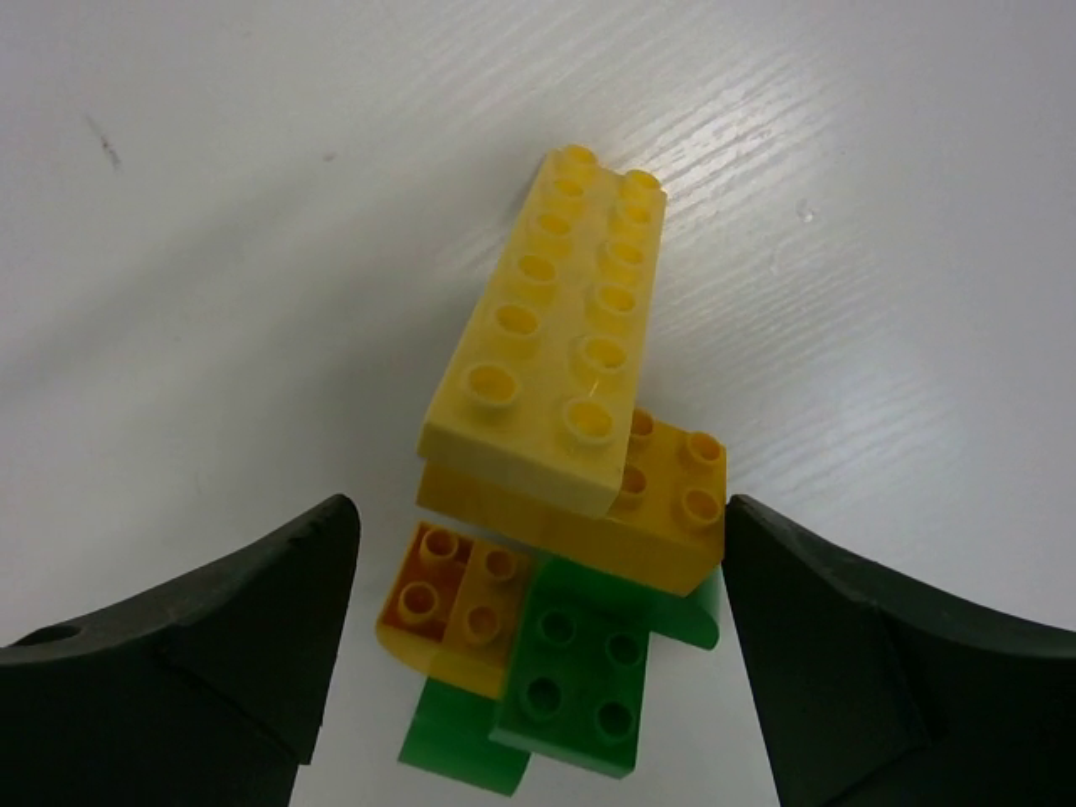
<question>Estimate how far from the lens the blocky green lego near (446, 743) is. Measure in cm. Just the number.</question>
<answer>15.6</answer>
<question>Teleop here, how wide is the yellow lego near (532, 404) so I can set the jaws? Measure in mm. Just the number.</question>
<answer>29</answer>
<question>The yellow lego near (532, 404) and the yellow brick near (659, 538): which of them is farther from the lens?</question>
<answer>yellow brick</answer>
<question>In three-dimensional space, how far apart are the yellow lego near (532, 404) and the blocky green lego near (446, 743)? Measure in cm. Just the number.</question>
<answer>9.8</answer>
